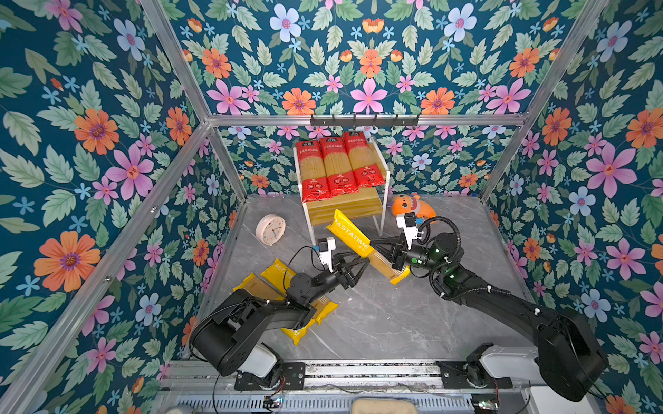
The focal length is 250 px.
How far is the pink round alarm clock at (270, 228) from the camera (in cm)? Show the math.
Real size: about 12.8 cm
Endpoints: (262, 242), (279, 215)
Apparent size = sqrt((279 - 262)^2 + (242 - 215)^2) = 32 px
Depth = focal length * real size / apparent size = 250 * 12.8 / 32 = 100.0 cm
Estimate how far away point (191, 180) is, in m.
0.90
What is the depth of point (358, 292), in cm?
92.7
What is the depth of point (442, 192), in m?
1.26
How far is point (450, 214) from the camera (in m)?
1.16
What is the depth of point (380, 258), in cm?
72.4
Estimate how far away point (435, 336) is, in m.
0.83
